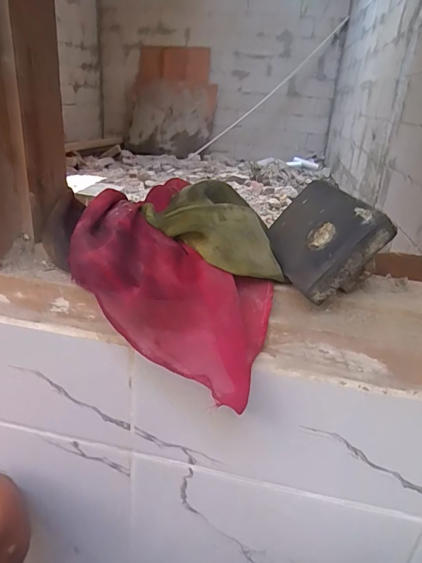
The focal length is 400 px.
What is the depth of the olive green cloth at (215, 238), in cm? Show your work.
Edges: (169, 203), (286, 281)
Physical size ≈ 11.2 cm
Size in the image = √((286 - 169)² + (281 - 203)²) = 141 px
Depth = focal length · physical size / size in the image = 400 · 11.2 / 141 = 31.8 cm
